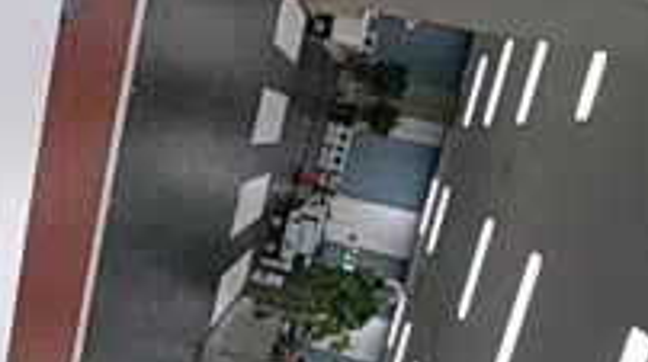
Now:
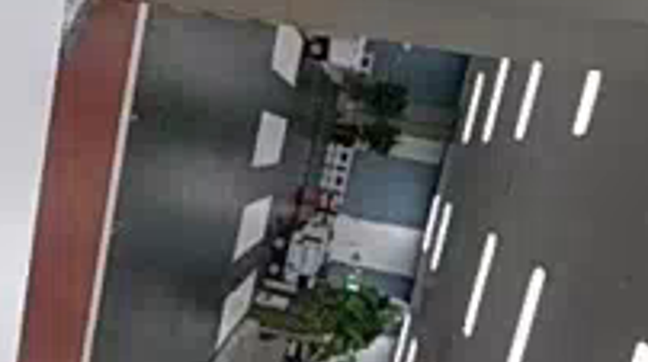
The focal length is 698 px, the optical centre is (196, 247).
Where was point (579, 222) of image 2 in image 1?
[577, 207]
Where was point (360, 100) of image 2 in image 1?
[362, 80]
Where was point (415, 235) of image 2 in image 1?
[412, 217]
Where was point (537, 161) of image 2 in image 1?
[538, 146]
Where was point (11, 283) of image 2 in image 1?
[7, 237]
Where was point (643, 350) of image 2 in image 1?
[636, 338]
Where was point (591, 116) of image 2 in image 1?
[595, 101]
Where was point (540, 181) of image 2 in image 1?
[540, 165]
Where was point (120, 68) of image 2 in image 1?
[121, 38]
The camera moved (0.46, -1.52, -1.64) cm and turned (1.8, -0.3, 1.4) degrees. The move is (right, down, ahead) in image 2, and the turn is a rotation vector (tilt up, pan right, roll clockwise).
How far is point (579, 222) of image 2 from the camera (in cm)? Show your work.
In image 1: (577, 207)
Lens distortion: small
Corrected for the turn = (577, 207) rotated by (-1.8, 0.3, -1.4) degrees = (580, 220)
Parallax in y = 220 − 222 = -2 px, too small to triangulate
Depth by eye ≈ 535.7 cm
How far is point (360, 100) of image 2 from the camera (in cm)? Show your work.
In image 1: (362, 80)
Lens distortion: small
Corrected for the turn = (362, 80) rotated by (-1.8, 0.3, -1.4) degrees = (361, 99)
Parallax in x = 361 − 360 = 1 px, too small to triangulate
Depth by eye ≈ 1457.5 cm
